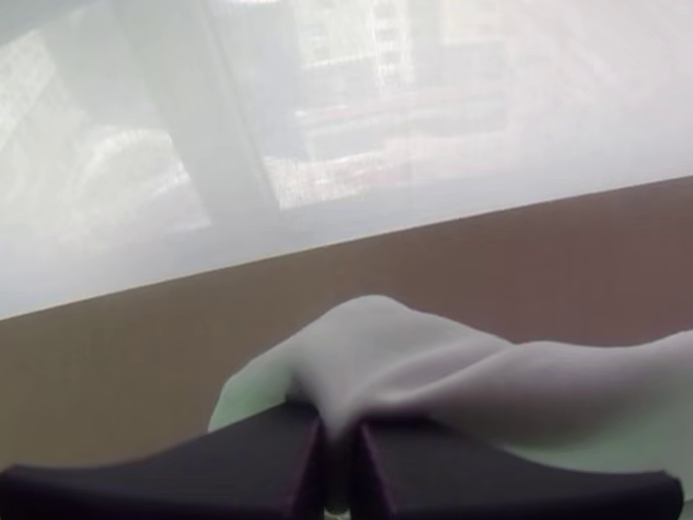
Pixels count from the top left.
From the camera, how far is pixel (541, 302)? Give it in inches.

It's about 10.2 inches away.

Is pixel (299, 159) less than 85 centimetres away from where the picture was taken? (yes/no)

yes

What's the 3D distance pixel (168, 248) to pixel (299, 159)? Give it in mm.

approx 214 millimetres

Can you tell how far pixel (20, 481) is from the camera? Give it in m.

0.039 metres.

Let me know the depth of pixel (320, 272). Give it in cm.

Approximately 29.7 centimetres.

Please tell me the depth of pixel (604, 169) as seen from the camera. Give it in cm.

I'd say 58.7 centimetres.

